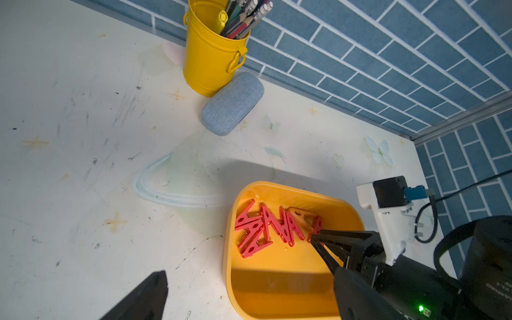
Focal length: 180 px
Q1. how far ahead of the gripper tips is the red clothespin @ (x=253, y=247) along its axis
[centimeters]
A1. Approx. 14.2 cm.

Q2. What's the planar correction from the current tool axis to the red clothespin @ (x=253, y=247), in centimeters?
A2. Right by 0.4 cm, then down by 14.5 cm.

